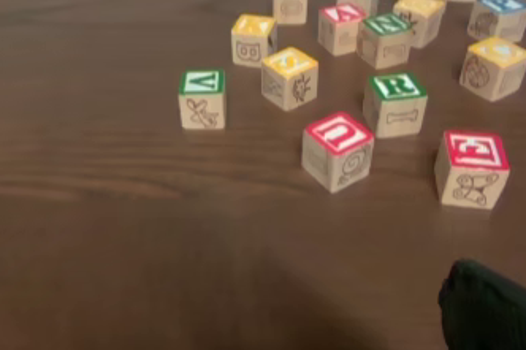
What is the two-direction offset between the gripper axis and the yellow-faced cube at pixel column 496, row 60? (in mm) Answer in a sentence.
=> Aligning the claw with the yellow-faced cube at pixel column 496, row 60 in the end effector's frame takes 206 mm right and 50 mm down.
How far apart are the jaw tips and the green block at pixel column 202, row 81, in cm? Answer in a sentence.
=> The gap from the gripper tips to the green block at pixel column 202, row 81 is around 26.5 cm.
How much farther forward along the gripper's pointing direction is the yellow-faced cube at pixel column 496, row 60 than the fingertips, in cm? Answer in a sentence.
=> Counting only the direction the gripper points, the yellow-faced cube at pixel column 496, row 60 is ahead of the jaw tips by 25.2 cm.
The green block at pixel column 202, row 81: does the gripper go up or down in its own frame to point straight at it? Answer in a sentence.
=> In the end effector's frame, pointing straight at the green block at pixel column 202, row 81 requires the gripper to move down.
